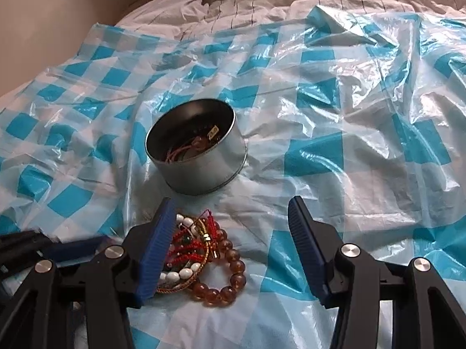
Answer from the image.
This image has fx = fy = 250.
Keeping the metal tin at pixel <211, 169> where it is, which way must the plastic checked cover at pixel <414, 131> be moved to reach it, right or left?
A. right
B. left
Answer:
B
Is the metal tin at pixel <211, 169> narrow enough to grasp if the fingers open to 10 cm?
A. No
B. Yes
Answer:
B
